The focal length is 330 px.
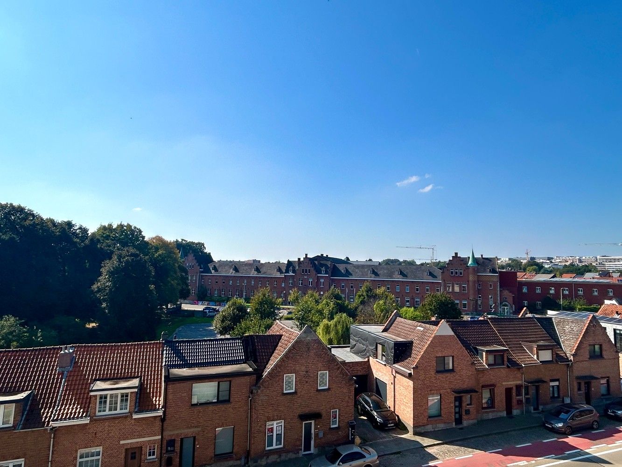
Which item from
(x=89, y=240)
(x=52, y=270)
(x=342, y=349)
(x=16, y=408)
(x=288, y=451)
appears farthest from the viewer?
(x=89, y=240)

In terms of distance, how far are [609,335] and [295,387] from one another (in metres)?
33.4

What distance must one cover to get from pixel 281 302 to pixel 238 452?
3798 cm

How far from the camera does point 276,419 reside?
1875 centimetres

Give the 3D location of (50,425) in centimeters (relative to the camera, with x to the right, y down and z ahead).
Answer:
(-1166, 856, 1478)

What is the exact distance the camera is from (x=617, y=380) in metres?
27.8

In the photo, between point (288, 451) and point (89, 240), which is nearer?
point (288, 451)

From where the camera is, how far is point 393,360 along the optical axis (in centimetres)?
2406

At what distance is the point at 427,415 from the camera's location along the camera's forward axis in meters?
22.0

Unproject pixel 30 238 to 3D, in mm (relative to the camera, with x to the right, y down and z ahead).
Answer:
(-41725, 728, 49125)

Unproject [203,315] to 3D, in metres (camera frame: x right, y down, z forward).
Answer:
(-24.42, 18.56, 74.94)

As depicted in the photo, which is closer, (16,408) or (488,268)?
(16,408)

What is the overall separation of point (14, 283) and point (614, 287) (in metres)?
108

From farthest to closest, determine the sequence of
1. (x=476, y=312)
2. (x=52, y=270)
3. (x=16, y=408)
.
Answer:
(x=476, y=312) → (x=52, y=270) → (x=16, y=408)

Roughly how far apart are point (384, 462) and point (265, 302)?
2805 centimetres

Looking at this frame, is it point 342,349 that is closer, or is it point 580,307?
point 342,349

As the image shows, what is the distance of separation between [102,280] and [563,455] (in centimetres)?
5469

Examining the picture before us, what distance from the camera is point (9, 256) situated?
45.6m

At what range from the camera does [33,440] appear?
14609 mm

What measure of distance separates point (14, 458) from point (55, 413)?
6.65 feet

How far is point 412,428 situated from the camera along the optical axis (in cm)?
2155

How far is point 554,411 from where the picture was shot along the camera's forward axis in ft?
76.0

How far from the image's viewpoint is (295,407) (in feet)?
63.1
